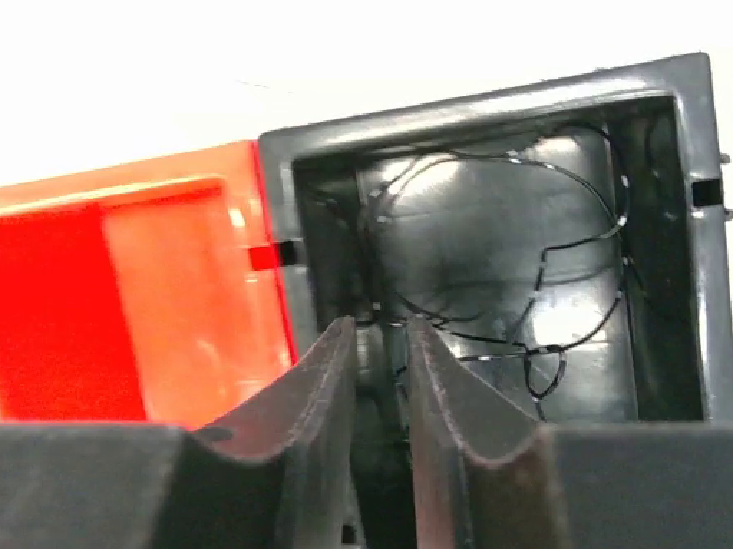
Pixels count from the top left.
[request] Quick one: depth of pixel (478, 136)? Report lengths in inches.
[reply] Estimated at 8.4 inches.
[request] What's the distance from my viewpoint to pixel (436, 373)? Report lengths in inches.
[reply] Looks like 4.0 inches.
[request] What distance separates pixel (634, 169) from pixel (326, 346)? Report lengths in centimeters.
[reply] Somewhere around 12.8 centimeters.
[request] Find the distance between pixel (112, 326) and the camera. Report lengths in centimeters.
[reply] That's 25.4 centimeters.
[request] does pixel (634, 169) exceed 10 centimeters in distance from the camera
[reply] Yep
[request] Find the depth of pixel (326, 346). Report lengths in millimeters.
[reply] Maybe 119 millimeters.
